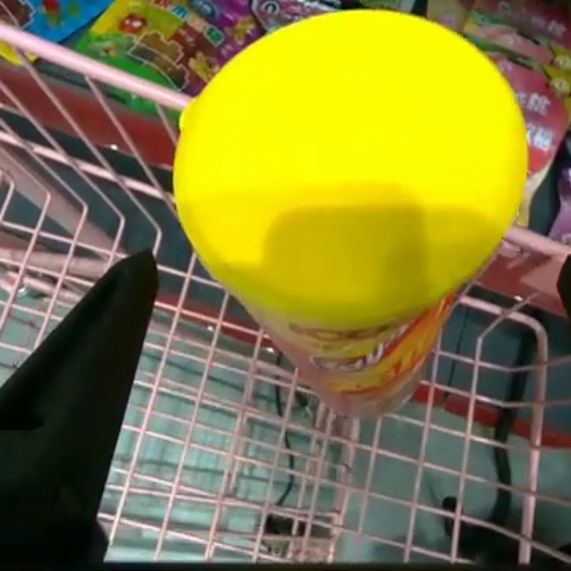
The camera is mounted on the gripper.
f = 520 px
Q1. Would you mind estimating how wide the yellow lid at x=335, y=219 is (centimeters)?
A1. Looks like 6 centimeters.

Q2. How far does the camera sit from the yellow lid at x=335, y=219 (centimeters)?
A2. Roughly 9 centimeters.

